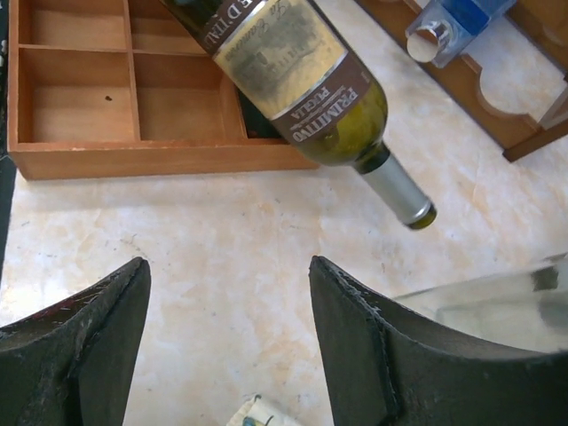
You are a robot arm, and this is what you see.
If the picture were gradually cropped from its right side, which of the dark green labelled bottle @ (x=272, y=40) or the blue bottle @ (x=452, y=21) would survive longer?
The dark green labelled bottle

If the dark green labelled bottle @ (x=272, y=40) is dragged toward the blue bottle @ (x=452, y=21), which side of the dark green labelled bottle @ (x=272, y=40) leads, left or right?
Right

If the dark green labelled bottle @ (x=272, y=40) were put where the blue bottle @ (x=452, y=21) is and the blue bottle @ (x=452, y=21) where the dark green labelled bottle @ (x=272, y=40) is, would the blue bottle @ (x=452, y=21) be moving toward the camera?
Yes

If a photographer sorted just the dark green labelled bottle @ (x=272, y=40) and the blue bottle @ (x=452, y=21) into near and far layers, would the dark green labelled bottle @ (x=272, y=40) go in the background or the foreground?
The foreground

